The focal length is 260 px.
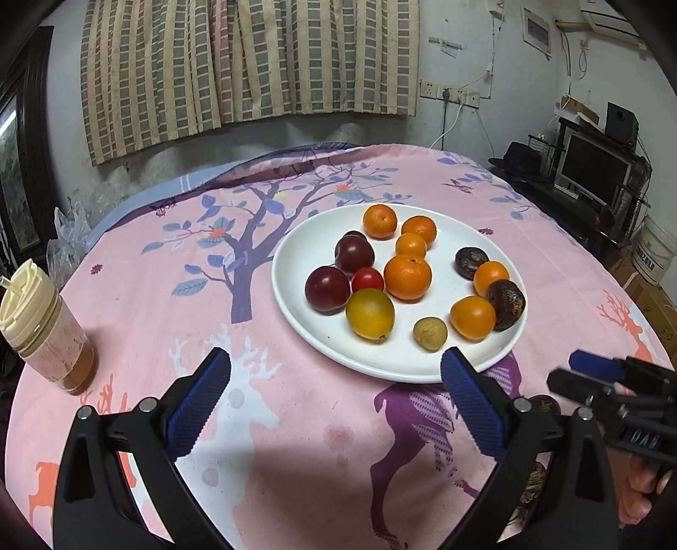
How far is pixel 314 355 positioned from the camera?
0.659ft

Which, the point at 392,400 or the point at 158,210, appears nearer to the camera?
the point at 392,400

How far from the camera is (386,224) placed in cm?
30.7

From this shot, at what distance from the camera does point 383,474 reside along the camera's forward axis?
0.132 metres

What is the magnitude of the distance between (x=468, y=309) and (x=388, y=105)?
3.100ft

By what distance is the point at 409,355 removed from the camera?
19.4 cm

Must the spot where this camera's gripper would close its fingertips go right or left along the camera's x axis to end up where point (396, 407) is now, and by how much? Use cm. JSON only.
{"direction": "right", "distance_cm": 4.5}

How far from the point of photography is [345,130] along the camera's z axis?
3.220 feet

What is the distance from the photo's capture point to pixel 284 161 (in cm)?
49.6

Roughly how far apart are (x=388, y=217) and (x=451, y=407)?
0.736ft

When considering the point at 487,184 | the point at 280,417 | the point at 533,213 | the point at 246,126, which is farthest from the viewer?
the point at 246,126

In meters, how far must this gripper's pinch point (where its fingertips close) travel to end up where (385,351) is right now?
0.081

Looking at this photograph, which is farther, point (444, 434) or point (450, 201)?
point (450, 201)

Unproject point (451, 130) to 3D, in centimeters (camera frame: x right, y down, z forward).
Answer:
(55.6, -70.7, 101.1)

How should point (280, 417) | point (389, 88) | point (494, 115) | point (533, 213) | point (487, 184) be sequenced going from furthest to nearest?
point (494, 115), point (389, 88), point (487, 184), point (533, 213), point (280, 417)

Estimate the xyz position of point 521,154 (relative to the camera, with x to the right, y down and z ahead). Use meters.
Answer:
(0.880, -0.587, 0.894)

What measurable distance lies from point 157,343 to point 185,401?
0.184 m

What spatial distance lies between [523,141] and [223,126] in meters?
1.528

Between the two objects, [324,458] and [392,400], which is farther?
[392,400]

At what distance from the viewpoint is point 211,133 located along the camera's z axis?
2.850 ft

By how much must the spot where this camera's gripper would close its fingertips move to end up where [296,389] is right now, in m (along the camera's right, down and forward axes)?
(-0.029, 0.048, 0.050)

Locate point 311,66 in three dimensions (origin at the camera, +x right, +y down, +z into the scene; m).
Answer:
(-0.084, -0.762, 0.707)

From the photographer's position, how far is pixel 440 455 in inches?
5.42

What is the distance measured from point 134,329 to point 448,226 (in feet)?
1.301

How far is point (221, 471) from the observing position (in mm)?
128

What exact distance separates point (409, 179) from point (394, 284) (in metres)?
0.369

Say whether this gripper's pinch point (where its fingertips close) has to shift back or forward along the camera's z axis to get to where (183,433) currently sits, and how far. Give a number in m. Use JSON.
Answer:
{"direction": "back", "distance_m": 0.068}
